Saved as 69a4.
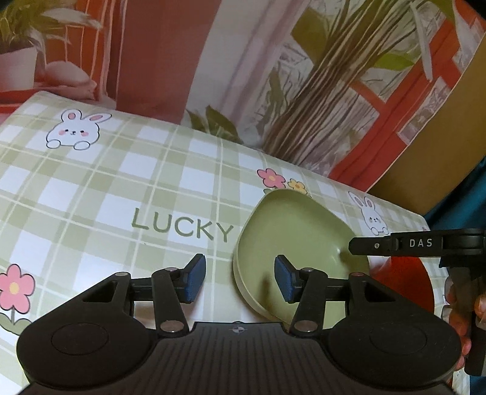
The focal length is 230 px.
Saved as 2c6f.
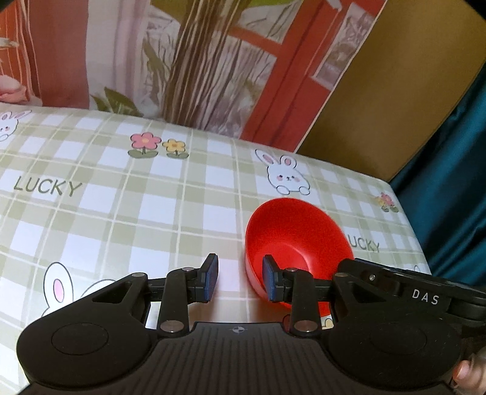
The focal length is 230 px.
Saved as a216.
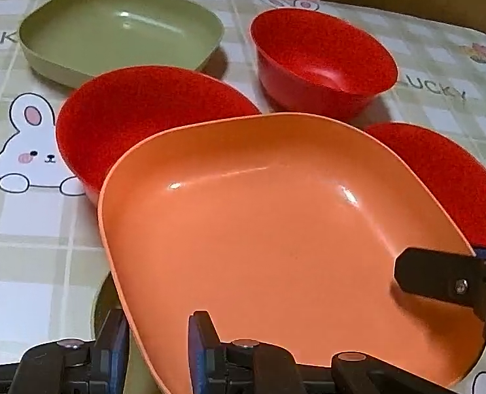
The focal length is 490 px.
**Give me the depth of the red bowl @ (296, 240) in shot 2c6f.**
205 mm.

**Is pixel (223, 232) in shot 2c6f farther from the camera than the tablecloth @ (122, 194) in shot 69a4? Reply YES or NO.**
YES.

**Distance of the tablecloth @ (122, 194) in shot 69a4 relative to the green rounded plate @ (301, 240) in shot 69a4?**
173 mm.

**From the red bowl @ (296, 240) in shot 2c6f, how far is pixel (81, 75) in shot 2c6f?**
380 mm.

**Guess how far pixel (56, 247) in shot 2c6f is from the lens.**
140 mm.

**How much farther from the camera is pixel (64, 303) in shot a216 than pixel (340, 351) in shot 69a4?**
172 mm.

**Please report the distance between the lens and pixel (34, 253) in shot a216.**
227 mm.

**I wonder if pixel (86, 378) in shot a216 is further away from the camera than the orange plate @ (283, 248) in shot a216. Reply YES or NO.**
NO.

